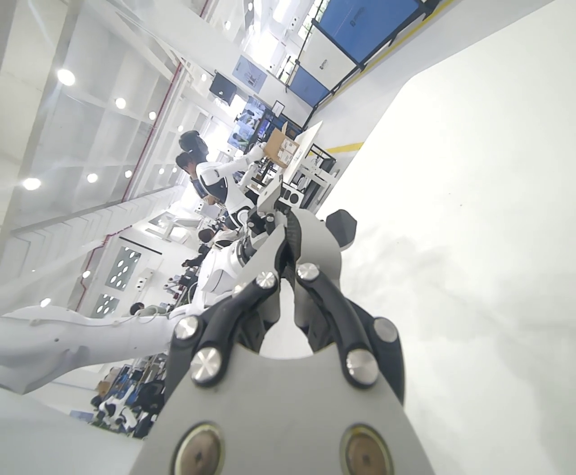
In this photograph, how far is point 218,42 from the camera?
3.130m

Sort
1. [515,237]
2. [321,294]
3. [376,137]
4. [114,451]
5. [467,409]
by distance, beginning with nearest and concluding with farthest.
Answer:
[321,294] → [467,409] → [515,237] → [114,451] → [376,137]

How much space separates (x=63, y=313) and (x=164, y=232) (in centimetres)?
553.8

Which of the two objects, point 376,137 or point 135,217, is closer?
point 376,137

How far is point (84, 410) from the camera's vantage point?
141.37 inches

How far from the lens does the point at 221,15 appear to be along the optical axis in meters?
3.924

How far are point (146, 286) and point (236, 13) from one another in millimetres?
6492

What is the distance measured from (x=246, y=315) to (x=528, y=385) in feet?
0.711

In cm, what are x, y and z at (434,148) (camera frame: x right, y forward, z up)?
(22.8, 34.0, 12.7)

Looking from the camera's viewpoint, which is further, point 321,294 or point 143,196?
point 143,196

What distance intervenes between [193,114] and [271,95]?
2.229 meters

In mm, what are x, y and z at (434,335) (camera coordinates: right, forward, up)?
(144, 215, -121)

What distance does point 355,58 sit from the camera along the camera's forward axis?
127.39 inches

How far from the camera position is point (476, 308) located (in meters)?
0.195

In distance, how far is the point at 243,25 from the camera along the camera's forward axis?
179.99 inches

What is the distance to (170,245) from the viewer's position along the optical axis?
5096 millimetres

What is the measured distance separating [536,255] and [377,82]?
314.0 centimetres

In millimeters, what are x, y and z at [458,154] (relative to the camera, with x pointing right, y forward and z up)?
(233, 295, 102)

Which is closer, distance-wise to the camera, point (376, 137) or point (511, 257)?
point (511, 257)

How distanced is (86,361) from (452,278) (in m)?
0.702

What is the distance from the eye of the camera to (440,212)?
0.278 m

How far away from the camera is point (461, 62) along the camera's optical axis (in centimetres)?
38.1

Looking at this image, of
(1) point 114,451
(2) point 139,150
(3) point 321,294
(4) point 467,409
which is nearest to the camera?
(3) point 321,294
